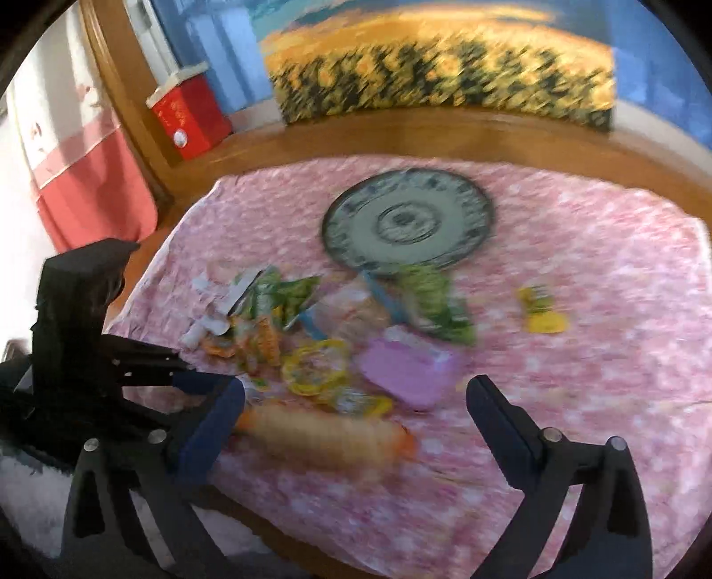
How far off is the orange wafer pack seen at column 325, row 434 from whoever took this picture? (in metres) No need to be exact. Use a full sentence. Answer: The orange wafer pack seen at column 325, row 434 appears at a camera distance of 0.14 metres.
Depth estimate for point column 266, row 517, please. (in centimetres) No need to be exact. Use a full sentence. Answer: The distance between the lens and point column 266, row 517 is 12 centimetres.
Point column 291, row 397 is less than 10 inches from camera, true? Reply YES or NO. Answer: YES
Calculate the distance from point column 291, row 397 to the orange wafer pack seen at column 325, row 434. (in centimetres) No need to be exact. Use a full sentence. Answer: Taking depth into account, point column 291, row 397 and the orange wafer pack seen at column 325, row 434 are 5 centimetres apart.
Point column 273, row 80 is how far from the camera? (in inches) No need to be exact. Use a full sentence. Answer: The range from the camera to point column 273, row 80 is 12 inches.
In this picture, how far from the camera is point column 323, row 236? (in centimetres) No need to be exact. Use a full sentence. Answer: Measured from the camera, point column 323, row 236 is 26 centimetres away.
